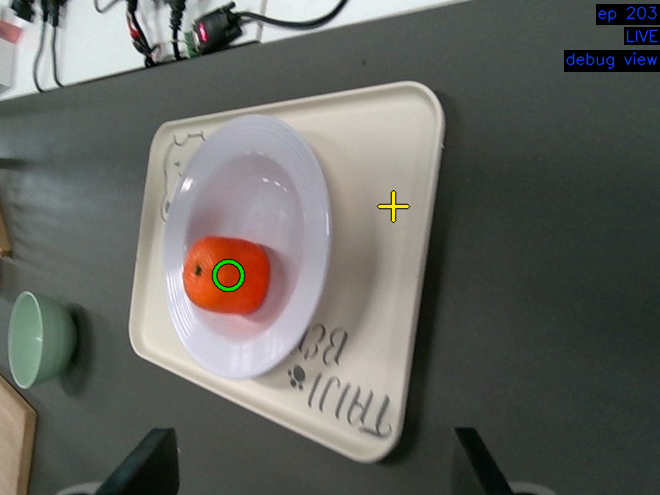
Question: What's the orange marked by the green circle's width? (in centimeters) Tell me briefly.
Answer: About 7.2 centimetres, judging by the image.

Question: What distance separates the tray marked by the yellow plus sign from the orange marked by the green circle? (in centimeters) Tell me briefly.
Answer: About 14.1 centimetres.

